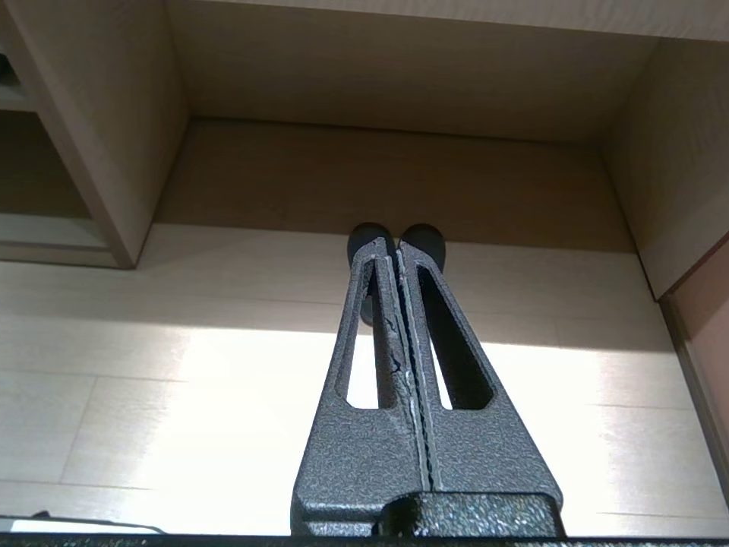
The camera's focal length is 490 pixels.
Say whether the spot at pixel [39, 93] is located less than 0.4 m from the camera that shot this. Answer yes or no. No.
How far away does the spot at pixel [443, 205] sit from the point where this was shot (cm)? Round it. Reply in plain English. The estimated depth of the spot at pixel [443, 205] from the camera is 123 cm.
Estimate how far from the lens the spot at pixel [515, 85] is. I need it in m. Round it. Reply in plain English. The range from the camera to the spot at pixel [515, 85] is 1.25 m.
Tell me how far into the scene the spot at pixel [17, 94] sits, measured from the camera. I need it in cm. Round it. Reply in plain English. The z-distance from the camera to the spot at pixel [17, 94] is 73 cm.
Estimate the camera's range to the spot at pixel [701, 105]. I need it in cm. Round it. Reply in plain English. The estimated depth of the spot at pixel [701, 105] from the camera is 98 cm.
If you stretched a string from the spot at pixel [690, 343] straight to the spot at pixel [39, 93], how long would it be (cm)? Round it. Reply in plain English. distance from the spot at pixel [690, 343] to the spot at pixel [39, 93] is roughly 125 cm
